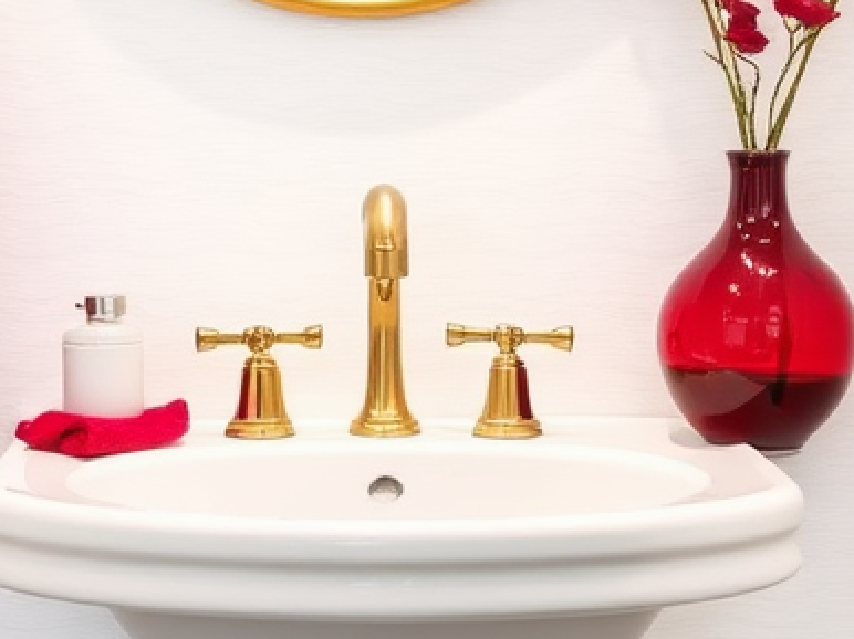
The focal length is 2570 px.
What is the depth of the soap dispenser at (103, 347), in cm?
199.3
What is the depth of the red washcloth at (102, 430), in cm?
194.9
